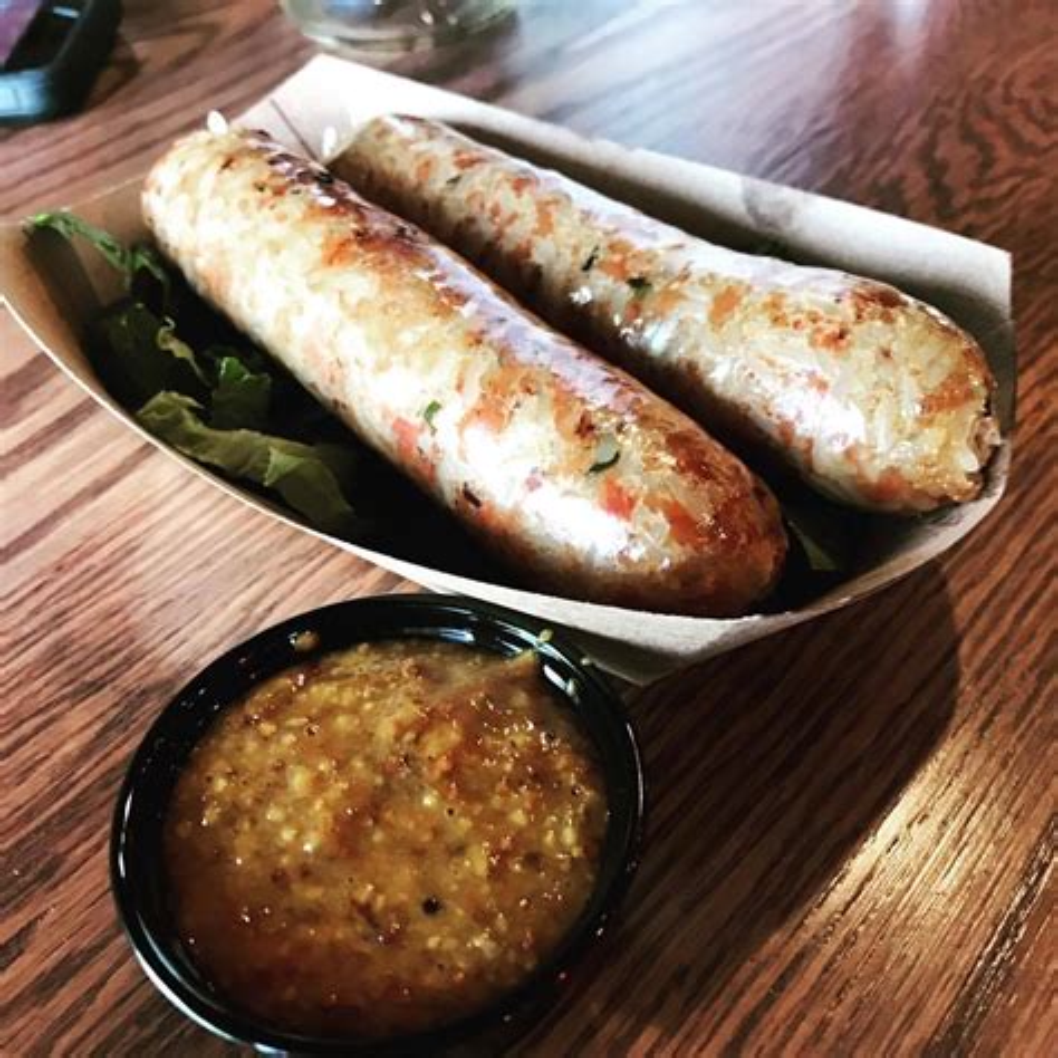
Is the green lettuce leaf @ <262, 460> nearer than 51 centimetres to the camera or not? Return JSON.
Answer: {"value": true}
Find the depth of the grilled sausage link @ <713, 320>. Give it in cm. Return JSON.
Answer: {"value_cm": 32.6}
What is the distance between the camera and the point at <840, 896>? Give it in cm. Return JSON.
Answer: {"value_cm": 27.9}
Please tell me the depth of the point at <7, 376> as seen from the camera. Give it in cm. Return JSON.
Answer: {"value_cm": 37.9}
